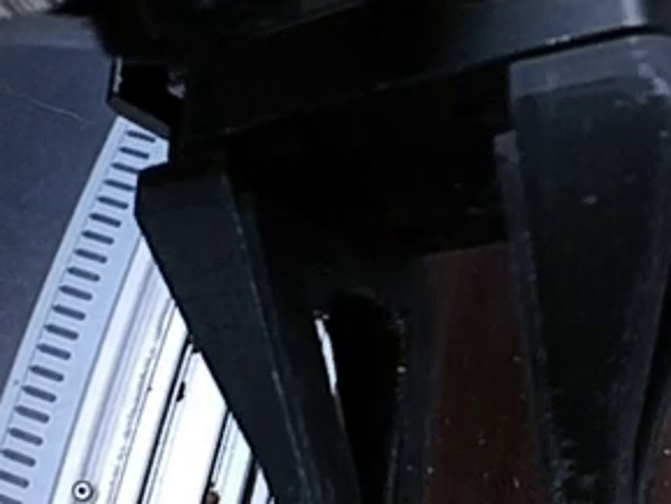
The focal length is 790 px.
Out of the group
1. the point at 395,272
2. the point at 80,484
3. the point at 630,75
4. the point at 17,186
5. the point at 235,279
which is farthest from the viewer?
the point at 17,186

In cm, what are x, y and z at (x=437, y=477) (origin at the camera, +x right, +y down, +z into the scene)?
(5.0, 11.4, 38.6)

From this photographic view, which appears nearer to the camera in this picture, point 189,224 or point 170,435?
point 189,224

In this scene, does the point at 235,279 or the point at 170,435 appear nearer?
the point at 235,279

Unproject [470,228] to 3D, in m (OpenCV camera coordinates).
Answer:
(0.025, -0.004, 0.145)

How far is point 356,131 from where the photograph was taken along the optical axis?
0.345 feet

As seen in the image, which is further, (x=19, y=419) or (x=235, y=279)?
(x=19, y=419)

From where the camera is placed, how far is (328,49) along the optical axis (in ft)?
0.332

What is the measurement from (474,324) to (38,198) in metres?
0.249

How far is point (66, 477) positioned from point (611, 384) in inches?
12.94

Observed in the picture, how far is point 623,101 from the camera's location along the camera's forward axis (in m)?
0.079

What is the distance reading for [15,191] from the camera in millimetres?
411

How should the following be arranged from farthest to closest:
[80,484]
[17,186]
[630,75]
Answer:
[17,186] → [80,484] → [630,75]

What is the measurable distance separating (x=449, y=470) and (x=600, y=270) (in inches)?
12.83

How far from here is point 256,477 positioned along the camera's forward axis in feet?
1.226

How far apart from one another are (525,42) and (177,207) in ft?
0.175

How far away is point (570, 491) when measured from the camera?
8.9cm

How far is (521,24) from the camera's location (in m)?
0.087

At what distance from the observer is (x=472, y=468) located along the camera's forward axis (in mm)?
391

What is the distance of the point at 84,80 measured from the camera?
1.470 ft

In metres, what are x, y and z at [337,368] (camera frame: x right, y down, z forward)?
(0.000, 0.021, 0.145)

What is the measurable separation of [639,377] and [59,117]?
41.0 cm

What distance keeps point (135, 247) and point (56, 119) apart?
9.5 cm
